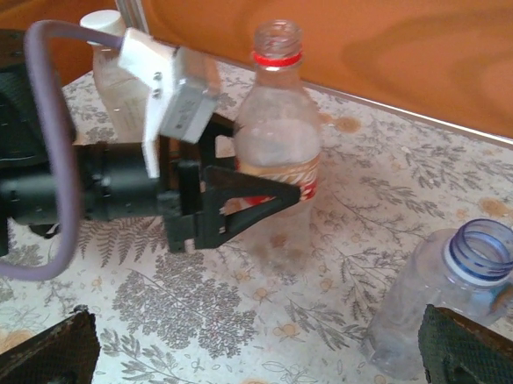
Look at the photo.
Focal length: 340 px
If a cursor that belongs on the plain bottle @ (278,139) sat on the white cap @ (105,21) instead, which way would it be off, left or right?
=> left
If a robot asked for the leftmost of the white cap @ (105,21) and the plain bottle @ (278,139) picked the white cap @ (105,21), did it make a mistake?
=> no
